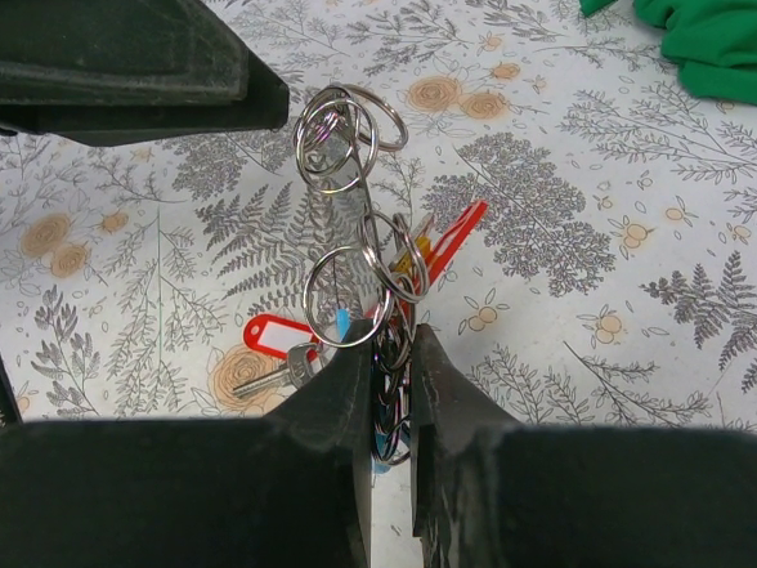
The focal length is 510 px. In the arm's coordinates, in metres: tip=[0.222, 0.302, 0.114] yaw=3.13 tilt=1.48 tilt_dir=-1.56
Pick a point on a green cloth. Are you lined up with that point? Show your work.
Green cloth: pixel (730, 13)
Going straight down, the gripper lands at: (393, 336)
Error right in the image ≈ 0.193 m
Error up in the image ≈ 0.230 m
Image right, in the arm's axes = (cos(yaw), sin(yaw)) = (cos(3.13), sin(3.13)) = (-1.000, 0.012)
Image up, in the arm's axes = (-sin(yaw), cos(yaw)) = (-0.012, -1.000)
Move = error right × image right + error up × image up = 0.193 × (-1.000, 0.012) + 0.230 × (-0.012, -1.000) = (-0.196, -0.228) m
Goal = tip + move = (0.222, 0.302) + (-0.196, -0.228) = (0.026, 0.074) m
Distance to move = √((-0.196)² + (-0.228)²) = 0.301 m
Lined up (within 0.02 m)? 0.301 ≥ 0.02, so no
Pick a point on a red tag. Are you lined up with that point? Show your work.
Red tag: pixel (272, 335)
Going straight down, the gripper lands at: (393, 336)
Error right in the image ≈ -0.089 m
Error up in the image ≈ 0.059 m
Image right, in the arm's axes = (cos(yaw), sin(yaw)) = (cos(3.13), sin(3.13)) = (-1.000, 0.012)
Image up, in the arm's axes = (-sin(yaw), cos(yaw)) = (-0.012, -1.000)
Move = error right × image right + error up × image up = -0.089 × (-1.000, 0.012) + 0.059 × (-0.012, -1.000) = (0.088, -0.060) m
Goal = tip + move = (0.222, 0.302) + (0.088, -0.060) = (0.310, 0.242) m
Distance to move = √(0.088² + (-0.060)²) = 0.107 m
Lined up (within 0.02 m)? 0.107 ≥ 0.02, so no
